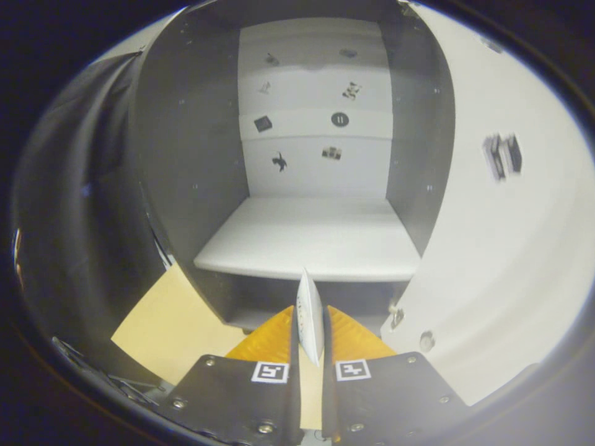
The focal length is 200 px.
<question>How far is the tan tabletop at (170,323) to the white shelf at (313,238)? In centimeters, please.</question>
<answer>about 53.3cm</answer>
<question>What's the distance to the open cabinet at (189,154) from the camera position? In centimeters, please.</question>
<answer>about 26.6cm</answer>
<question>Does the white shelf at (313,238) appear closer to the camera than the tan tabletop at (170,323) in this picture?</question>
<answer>yes</answer>
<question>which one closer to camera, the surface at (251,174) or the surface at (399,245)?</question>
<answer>the surface at (399,245)</answer>
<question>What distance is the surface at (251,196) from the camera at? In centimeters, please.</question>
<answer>about 51.8cm</answer>
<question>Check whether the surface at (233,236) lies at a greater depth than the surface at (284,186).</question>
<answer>no</answer>
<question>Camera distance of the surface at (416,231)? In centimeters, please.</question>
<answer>about 27.9cm</answer>
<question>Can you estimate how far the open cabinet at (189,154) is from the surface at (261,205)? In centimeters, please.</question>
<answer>about 21.7cm</answer>
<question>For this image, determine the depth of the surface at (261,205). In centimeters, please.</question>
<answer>about 45.0cm</answer>
